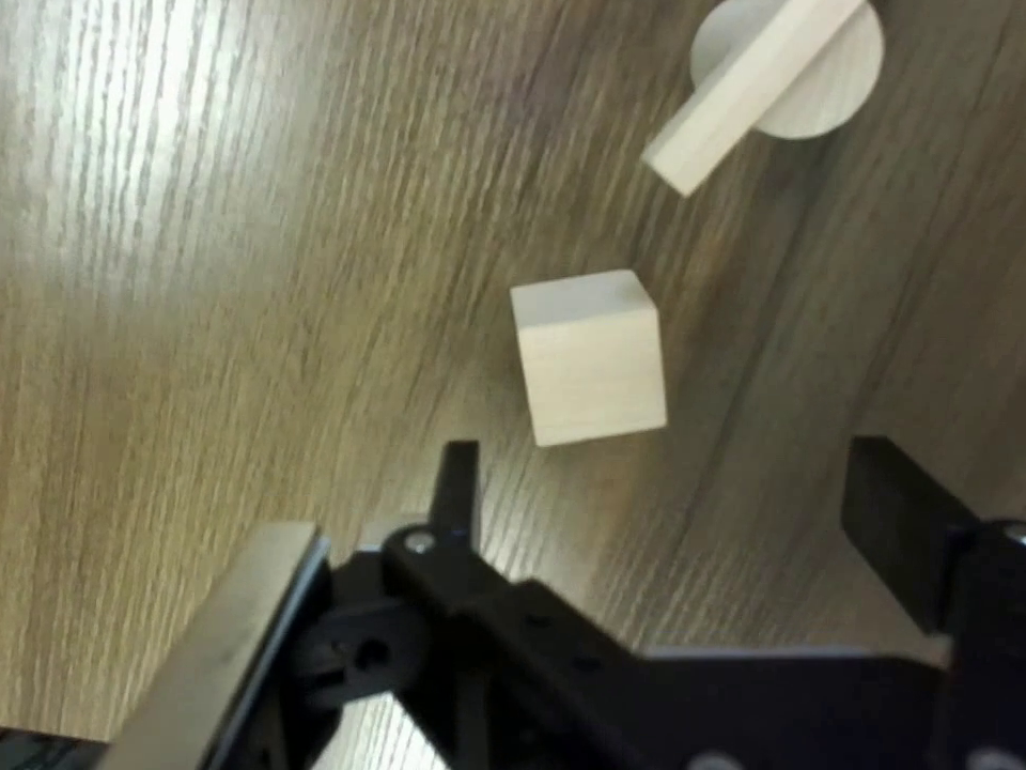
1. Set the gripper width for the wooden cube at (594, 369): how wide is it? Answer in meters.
0.030
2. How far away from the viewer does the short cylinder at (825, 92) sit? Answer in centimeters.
14.5
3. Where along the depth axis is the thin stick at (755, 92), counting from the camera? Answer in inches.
5.4
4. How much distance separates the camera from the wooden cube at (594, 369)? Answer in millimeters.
169
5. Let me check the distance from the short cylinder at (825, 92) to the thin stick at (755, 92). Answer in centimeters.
1.8
